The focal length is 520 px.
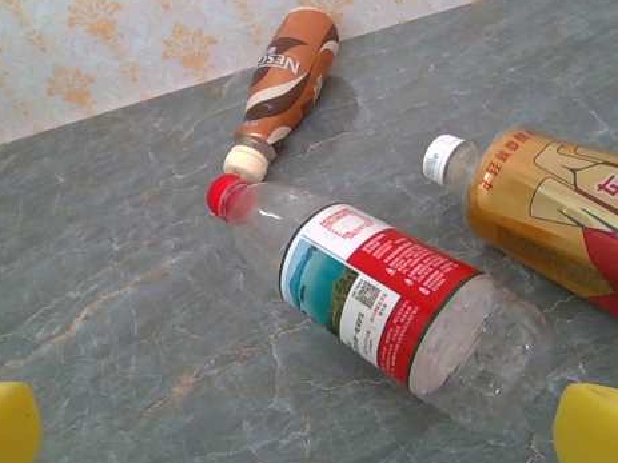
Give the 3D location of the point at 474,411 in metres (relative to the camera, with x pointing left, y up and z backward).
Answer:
(-0.067, -0.073, -0.217)

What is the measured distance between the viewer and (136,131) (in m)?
0.520

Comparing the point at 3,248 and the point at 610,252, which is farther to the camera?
the point at 3,248

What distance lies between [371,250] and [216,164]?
8.86 inches

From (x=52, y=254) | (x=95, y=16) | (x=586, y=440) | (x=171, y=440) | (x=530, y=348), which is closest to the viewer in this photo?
(x=586, y=440)

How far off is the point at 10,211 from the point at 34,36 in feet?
0.588

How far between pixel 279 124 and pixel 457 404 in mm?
257

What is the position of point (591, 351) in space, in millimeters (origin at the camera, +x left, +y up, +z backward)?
(-137, -58, -256)

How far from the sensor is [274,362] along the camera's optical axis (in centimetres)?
30.5

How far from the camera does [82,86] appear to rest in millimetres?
554

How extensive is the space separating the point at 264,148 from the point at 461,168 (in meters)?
0.158

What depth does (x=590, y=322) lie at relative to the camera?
26.5 cm

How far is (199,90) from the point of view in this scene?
0.536m

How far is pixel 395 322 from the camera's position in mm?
236

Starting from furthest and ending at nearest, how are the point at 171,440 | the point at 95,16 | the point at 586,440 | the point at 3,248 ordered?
the point at 95,16, the point at 3,248, the point at 171,440, the point at 586,440

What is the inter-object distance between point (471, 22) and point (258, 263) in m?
0.314

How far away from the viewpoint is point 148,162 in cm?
47.6

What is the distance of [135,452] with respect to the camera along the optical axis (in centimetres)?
29.5

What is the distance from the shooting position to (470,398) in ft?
0.704

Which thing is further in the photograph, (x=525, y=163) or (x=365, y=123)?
(x=365, y=123)

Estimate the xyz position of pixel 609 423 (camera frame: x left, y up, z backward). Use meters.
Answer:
(-0.046, -0.029, -0.081)

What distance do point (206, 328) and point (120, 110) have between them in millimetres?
331

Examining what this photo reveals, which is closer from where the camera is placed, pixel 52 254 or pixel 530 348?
pixel 530 348
